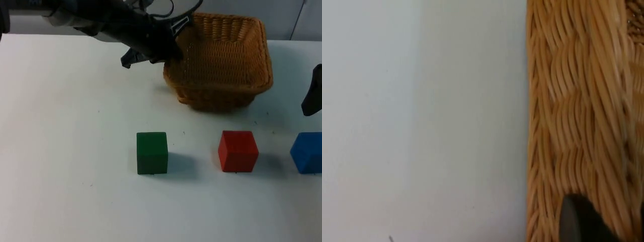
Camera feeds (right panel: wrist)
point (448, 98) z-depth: 18 cm
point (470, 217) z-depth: 18 cm
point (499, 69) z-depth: 22 cm
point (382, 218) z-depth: 15 cm
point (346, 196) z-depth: 14 cm
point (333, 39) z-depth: 14 cm
